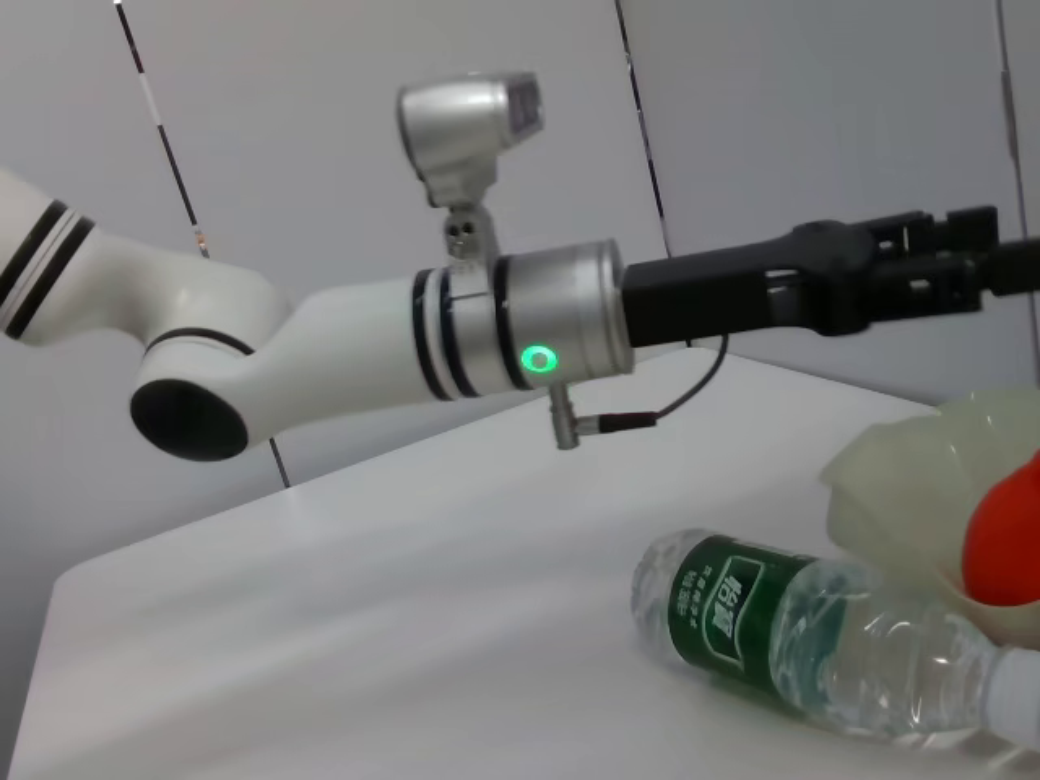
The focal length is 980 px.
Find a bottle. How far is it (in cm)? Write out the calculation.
Position in the image: (865, 654)
Edges: (812, 721), (874, 571)
Apparent span = sqrt((874 - 812)**2 + (721 - 571)**2) = 162 px
True span ~ 6.3 cm
Depth = focal length * true span / apparent span = 980 * 6.3 / 162 = 38.1 cm
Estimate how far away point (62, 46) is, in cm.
76.2
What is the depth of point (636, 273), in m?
0.411
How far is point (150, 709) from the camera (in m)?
0.549
